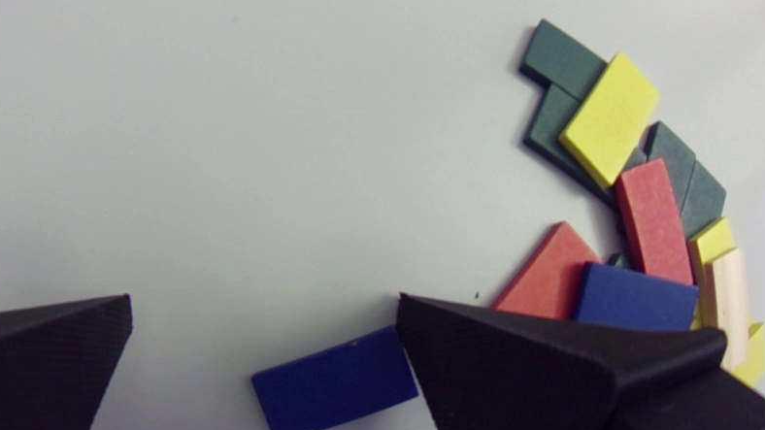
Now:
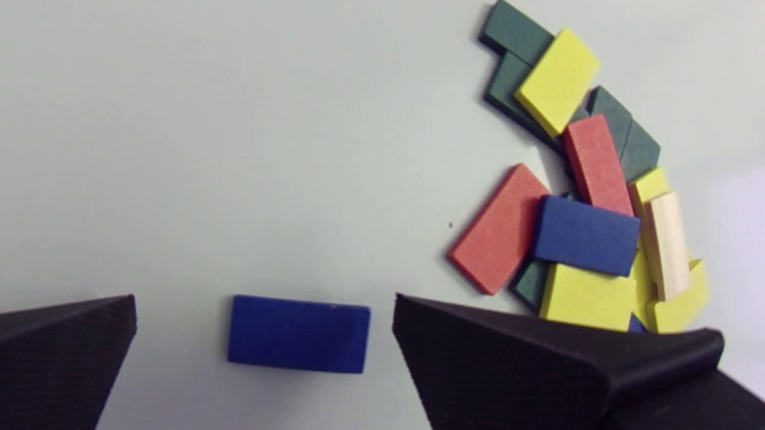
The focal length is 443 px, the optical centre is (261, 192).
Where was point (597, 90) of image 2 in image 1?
[657, 127]
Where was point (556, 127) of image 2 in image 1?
[607, 176]
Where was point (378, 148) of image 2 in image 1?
[395, 204]
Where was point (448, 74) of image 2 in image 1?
[485, 111]
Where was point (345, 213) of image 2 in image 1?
[352, 279]
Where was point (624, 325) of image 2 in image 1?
hidden
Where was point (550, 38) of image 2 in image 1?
[603, 65]
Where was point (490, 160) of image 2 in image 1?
[530, 215]
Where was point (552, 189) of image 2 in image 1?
[600, 252]
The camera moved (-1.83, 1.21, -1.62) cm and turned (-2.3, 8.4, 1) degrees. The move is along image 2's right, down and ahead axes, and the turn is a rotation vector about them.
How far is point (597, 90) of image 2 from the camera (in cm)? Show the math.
Same point in image 1: (657, 127)
Lens distortion: too large to triangulate
Depth by eye ≈ 13.3 cm
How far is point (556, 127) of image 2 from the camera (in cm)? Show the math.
Same point in image 1: (607, 176)
Lens distortion: too large to triangulate
Depth by eye ≈ 12.6 cm
